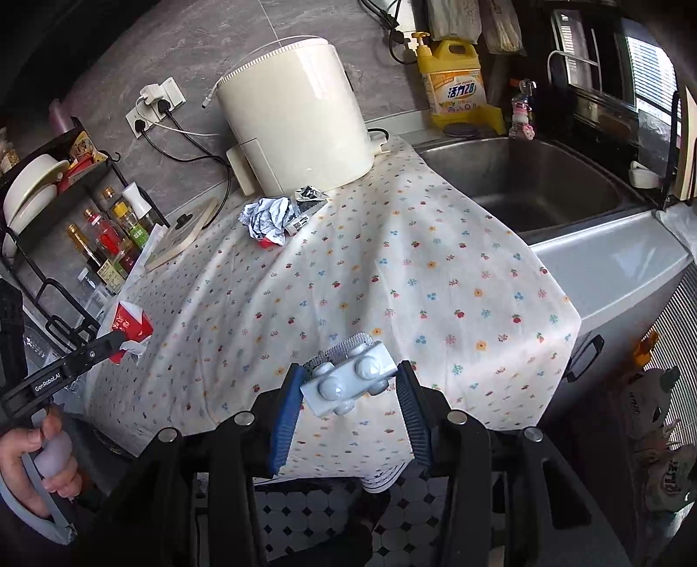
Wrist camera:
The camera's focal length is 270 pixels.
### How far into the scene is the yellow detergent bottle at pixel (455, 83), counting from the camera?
40.0 cm

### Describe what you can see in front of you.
I see a kitchen counter covered by a white cloth with a small colourful pattern, with a large cream appliance and some crumpled wrappers on it. A metal sink and a yellow bottle are to the right, and a rack with bottles and bowls is to the left. My gripper is holding a light blue-grey object with rounded bumps, and another gripper held by a person's hand has a red and white wrapper.

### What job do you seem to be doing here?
Clearing rubbish off a kitchen counter, it seems.

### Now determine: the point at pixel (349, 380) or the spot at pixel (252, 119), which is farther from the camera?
The spot at pixel (252, 119)

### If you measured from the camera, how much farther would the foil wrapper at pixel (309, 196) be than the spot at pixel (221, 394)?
13.4 cm

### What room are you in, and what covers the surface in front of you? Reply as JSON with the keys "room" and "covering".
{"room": "kitchen", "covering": "white cloth with a small colourful pattern"}

